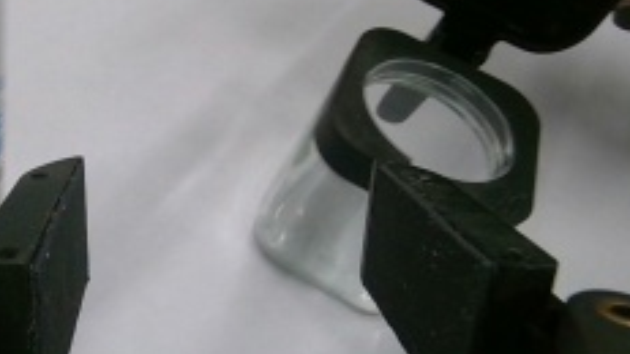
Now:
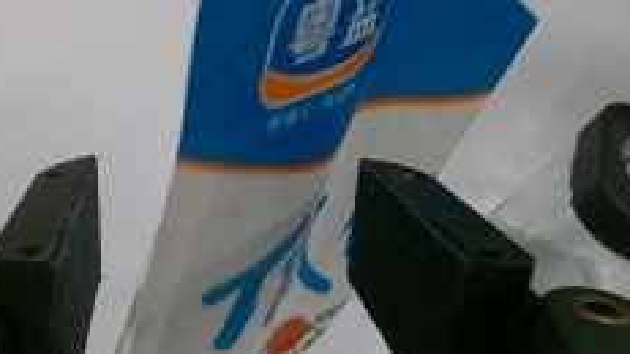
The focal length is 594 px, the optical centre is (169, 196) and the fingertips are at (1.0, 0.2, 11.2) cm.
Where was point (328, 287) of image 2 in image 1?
out of view
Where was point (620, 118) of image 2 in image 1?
[375, 43]
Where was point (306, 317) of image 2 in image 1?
out of view
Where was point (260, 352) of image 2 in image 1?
out of view
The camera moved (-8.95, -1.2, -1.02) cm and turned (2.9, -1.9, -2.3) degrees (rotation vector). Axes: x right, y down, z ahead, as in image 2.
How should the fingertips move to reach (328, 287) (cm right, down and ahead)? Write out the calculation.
In image 1: out of view, so can't triangulate
Depth ≈ 15.3 cm
Right of the camera = (x - centre x) × depth / focal length = (328 - 169) × 15.3 / 594 = 4.1 cm
Down from the camera = (y - centre y) × depth / focal length = (287 - 196) × 15.3 / 594 = 2.3 cm
Offset = (right, down, depth) - fingertips = (4.1, 2.3, 15.3) - (1.0, 0.2, 11.2) = (3.1, 2.1, 4.1) cm
Between the fingers? no
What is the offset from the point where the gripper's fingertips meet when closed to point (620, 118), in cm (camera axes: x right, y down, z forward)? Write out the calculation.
In image 1: (375, 43)
Lens distortion: small
Corrected for the turn = (375, 43) rotated by (-2.9, 1.9, 2.3) degrees = (400, 82)
Parallax in x = 400 - 620 = -220 px
Pixels from centre = 400 - 169 = 231 px
Depth = (focal length × move right - pixels from centre × move ahead) / parallax = (594 × (-8.95) - 231 × (-1.02)) / (-220) = (-5316.3 - (-235.62)) / (-220) = -5080.68 / (-220) = 23.1 cm
Right of the camera ≈ 17.8 cm
Down from the camera ≈ -3.1 cm
Offset = (right, down, depth) - fingertips = (17.8, -3.1, 23.1) - (1.0, 0.2, 11.2) = (16.8, -3.3, 11.9) cm
Between the fingers? no
